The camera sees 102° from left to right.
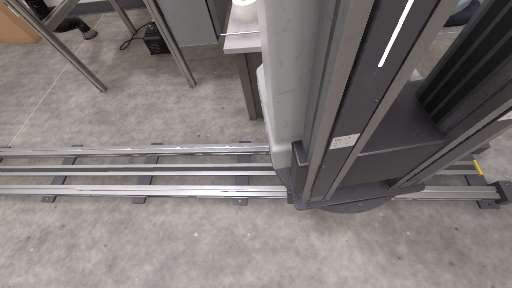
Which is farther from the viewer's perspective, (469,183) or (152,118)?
(152,118)

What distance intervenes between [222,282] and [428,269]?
26.67 inches

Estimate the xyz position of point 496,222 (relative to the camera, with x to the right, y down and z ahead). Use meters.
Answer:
(0.823, 0.269, 0.719)

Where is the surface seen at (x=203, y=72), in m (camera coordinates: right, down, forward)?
(-0.322, -0.438, 1.287)

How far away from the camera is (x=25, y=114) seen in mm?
1287

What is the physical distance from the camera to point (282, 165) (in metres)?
0.463

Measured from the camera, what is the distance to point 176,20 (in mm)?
893

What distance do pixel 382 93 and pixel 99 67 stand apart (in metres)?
1.780

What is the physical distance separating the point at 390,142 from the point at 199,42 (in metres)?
0.916

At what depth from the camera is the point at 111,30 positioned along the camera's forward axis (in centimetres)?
167.0

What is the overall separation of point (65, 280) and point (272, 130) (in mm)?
995

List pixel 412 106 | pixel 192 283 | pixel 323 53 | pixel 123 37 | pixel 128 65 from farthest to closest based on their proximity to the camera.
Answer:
pixel 123 37
pixel 128 65
pixel 192 283
pixel 412 106
pixel 323 53

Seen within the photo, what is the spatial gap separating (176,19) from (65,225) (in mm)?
997

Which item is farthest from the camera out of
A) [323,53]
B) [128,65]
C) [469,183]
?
[128,65]

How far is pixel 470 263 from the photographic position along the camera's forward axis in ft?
2.204

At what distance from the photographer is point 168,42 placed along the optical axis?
986 millimetres

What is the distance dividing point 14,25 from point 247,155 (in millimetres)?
2106

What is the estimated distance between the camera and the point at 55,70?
4.871 ft

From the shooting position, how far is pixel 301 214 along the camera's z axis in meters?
0.807

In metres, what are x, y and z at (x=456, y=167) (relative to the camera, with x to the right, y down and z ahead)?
(0.762, 0.089, 0.799)

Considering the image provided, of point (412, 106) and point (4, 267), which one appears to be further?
point (4, 267)

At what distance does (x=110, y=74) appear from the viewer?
4.550 feet

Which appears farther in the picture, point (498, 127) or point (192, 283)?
point (192, 283)
